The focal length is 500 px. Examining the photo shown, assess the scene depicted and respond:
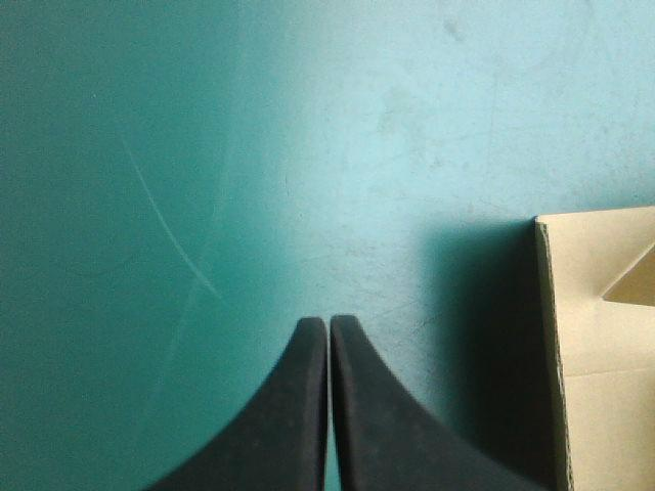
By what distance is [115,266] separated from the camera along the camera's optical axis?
0.284m

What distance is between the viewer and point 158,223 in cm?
28.7

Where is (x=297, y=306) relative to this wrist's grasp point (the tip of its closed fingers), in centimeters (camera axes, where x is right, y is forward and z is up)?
(-1.7, 17.5, -1.9)

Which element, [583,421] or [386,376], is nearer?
[386,376]

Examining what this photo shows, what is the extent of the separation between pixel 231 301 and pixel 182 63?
0.139 meters

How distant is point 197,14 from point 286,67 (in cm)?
5.8

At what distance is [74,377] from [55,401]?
16mm

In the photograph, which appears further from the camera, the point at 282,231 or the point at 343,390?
the point at 282,231

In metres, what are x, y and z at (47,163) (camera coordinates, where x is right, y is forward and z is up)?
(-0.151, 0.281, 0.031)

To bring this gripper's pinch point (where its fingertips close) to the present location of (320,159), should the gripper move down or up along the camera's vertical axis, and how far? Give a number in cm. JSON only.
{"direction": "up", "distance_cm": 6.8}

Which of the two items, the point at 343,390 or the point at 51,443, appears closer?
the point at 343,390

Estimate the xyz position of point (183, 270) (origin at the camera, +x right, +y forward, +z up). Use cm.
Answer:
(-7.9, 28.8, -2.9)

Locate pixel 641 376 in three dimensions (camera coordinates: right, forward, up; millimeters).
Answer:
(197, 317, -98)

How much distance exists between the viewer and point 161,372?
286 mm

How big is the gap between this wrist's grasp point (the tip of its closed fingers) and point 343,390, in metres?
0.032

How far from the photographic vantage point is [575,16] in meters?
0.317

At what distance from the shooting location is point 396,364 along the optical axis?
30.1 centimetres

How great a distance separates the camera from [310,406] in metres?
0.079

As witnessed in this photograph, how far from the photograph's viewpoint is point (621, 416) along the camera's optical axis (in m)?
0.315

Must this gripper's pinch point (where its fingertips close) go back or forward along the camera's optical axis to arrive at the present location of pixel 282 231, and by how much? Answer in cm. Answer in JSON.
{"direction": "forward", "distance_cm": 17.5}

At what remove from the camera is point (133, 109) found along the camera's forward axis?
0.286 metres

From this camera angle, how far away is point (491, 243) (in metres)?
0.309

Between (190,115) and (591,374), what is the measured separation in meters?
0.287

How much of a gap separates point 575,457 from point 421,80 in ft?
0.814

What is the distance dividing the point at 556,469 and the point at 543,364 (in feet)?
0.209
